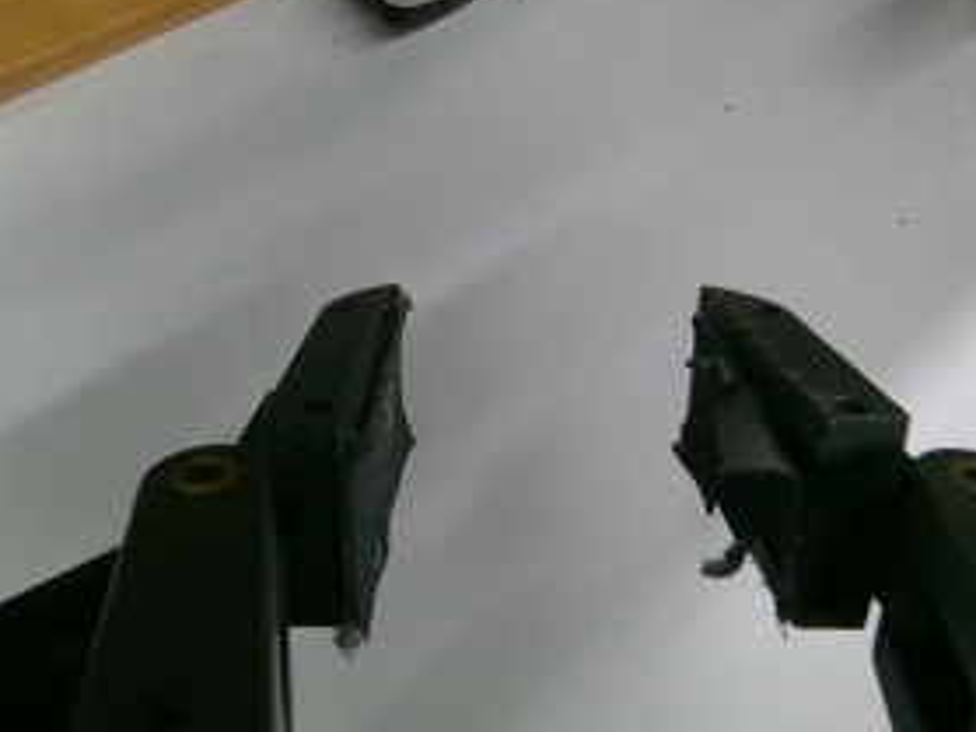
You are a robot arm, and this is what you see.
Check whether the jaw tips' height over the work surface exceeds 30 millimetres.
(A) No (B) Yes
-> B
